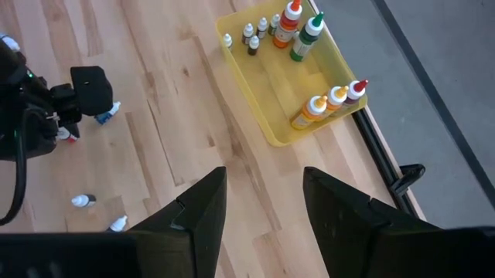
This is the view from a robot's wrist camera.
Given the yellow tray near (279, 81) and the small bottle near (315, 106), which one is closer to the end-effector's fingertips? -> the small bottle
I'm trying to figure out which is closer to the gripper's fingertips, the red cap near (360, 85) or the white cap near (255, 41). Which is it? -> the red cap
